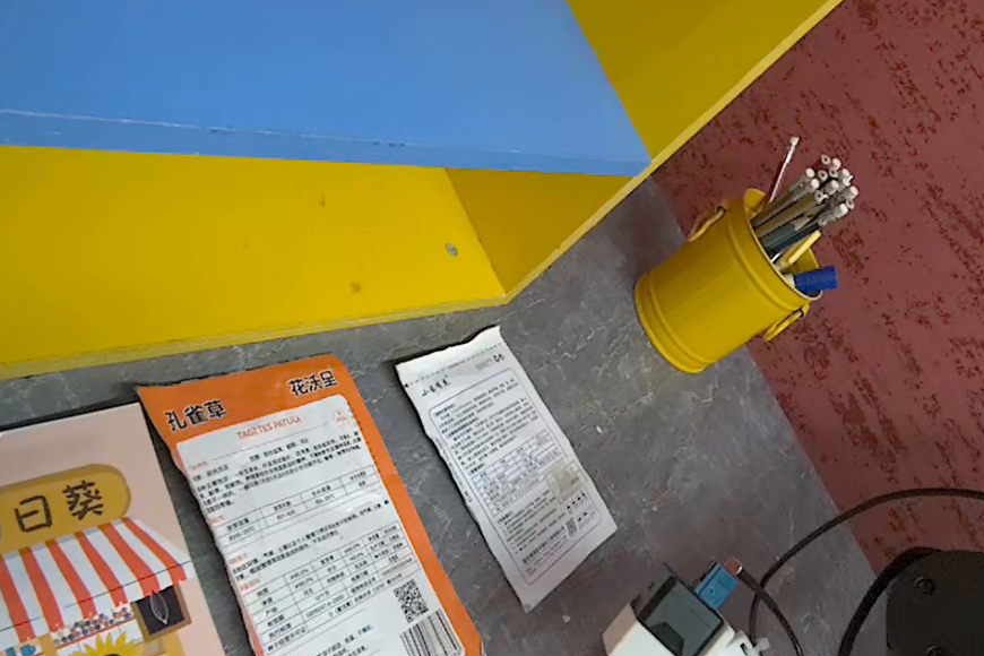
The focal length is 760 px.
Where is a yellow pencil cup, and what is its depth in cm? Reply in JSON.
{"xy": [717, 296], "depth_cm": 58.3}
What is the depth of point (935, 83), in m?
0.650
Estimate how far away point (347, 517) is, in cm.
36.9
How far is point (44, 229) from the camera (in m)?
0.322
